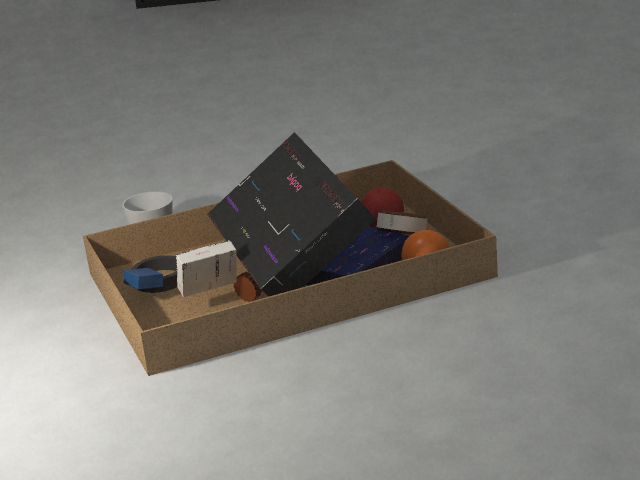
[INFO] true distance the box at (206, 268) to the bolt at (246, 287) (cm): 8
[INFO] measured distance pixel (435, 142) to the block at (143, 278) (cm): 84
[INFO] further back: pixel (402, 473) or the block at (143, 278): block at (143, 278)
